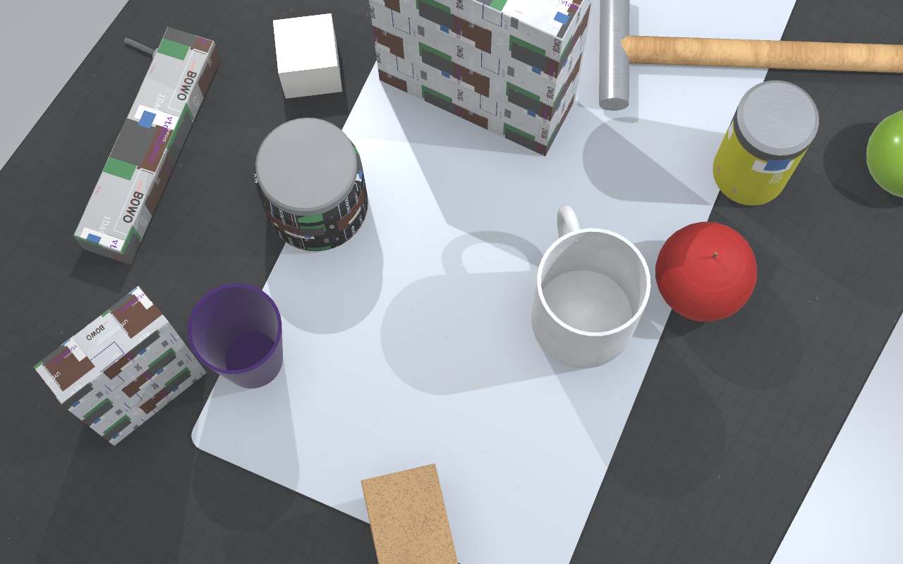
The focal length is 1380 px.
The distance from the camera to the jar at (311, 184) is 111.9 cm.
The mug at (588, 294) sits 118.7 cm from the camera.
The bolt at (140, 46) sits 126.0 cm from the camera.
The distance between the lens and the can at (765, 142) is 110.1 cm.
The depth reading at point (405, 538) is 104.9 cm.
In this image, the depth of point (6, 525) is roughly 113.7 cm.
